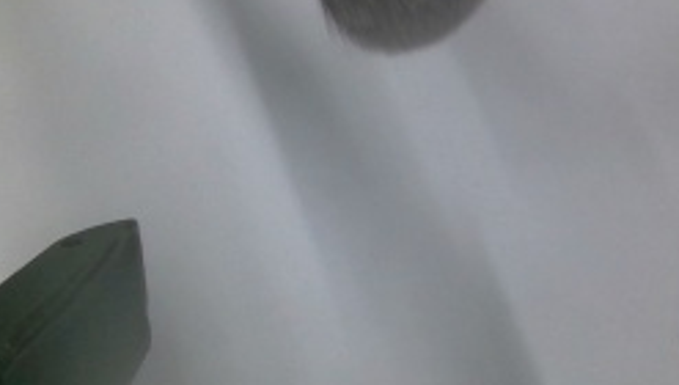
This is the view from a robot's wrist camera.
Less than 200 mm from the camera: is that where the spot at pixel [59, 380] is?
Yep.
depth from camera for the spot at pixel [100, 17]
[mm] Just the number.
181
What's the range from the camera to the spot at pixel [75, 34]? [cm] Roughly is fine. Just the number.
18
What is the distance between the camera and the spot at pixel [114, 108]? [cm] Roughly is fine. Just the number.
17
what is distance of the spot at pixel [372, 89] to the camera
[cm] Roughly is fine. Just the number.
17
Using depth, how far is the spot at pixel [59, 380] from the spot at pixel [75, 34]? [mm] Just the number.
139
